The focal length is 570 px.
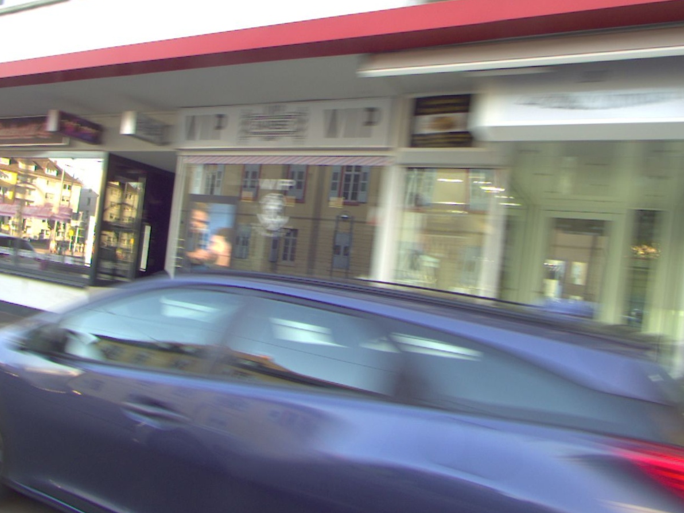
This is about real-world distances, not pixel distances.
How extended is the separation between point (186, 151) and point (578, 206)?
531 cm

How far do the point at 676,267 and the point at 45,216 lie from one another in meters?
9.22

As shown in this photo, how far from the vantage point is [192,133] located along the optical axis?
25.5 ft

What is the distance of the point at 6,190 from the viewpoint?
380 inches

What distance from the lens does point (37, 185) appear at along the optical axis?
9305mm

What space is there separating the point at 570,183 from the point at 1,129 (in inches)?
361

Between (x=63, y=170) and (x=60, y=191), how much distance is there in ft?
1.13

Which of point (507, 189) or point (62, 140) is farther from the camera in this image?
point (62, 140)

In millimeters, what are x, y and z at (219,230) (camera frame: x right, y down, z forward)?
(-1652, -338, 7485)

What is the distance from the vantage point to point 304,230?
13.7 meters

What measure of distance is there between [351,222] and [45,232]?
300 inches

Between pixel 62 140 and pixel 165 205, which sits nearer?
pixel 62 140

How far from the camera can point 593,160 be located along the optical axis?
5290 millimetres

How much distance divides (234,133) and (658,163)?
4.67m

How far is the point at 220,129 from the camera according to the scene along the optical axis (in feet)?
24.2

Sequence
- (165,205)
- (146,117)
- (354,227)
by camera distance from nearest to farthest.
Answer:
(146,117)
(165,205)
(354,227)

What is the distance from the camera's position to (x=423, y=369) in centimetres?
339

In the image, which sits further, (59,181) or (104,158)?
(59,181)

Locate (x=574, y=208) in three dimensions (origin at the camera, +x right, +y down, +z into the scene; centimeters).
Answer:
(303, -60, 789)

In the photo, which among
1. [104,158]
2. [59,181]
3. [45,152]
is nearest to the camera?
[104,158]

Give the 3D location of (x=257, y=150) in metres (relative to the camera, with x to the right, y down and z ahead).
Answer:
(-1.10, -1.31, 7.20)

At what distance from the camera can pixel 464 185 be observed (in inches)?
278

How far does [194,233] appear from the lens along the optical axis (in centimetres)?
769
